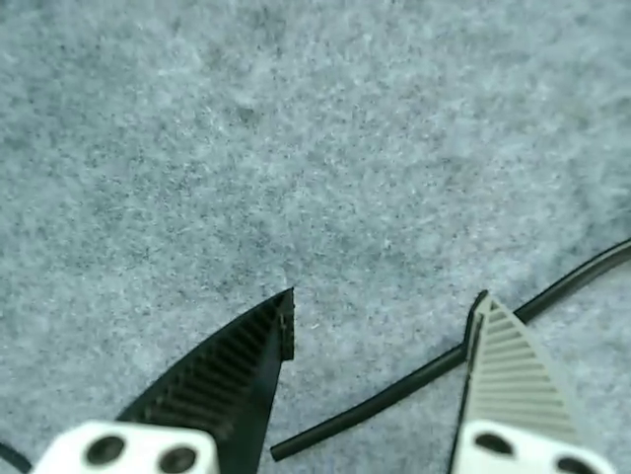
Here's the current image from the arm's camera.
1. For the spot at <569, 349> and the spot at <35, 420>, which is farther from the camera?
the spot at <35, 420>
